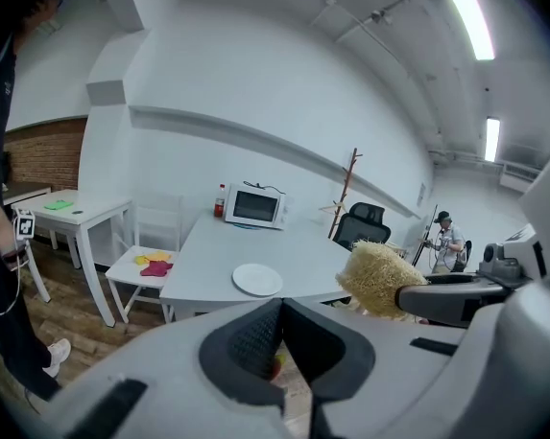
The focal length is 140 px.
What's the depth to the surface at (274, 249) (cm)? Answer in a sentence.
Looking through the camera, the surface at (274, 249) is about 67.7 centimetres away.
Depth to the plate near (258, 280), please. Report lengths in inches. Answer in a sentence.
The camera sees the plate near (258, 280) at a depth of 16.2 inches.
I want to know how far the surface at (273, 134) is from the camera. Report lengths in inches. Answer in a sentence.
The range from the camera to the surface at (273, 134) is 45.9 inches.
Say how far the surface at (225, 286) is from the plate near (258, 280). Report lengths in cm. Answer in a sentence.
The straight-line distance between the surface at (225, 286) and the plate near (258, 280) is 10.2 centimetres.
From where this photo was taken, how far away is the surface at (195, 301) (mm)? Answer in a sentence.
The camera sees the surface at (195, 301) at a depth of 281 millimetres.
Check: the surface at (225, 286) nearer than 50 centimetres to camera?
yep
